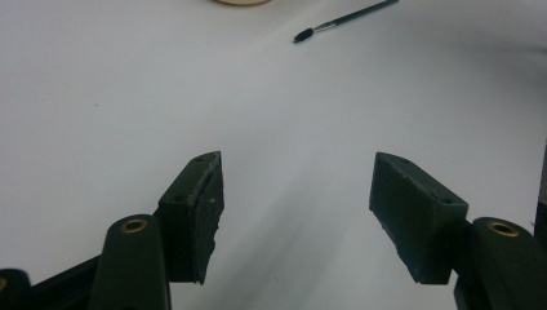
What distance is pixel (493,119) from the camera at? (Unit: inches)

9.6 in.

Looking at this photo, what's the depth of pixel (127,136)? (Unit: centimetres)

19.7 cm.

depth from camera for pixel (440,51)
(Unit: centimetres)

28.8 cm.

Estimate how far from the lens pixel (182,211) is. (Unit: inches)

2.8 in.

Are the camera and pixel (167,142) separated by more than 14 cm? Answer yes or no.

Yes.

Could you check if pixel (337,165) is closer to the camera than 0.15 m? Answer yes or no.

No.

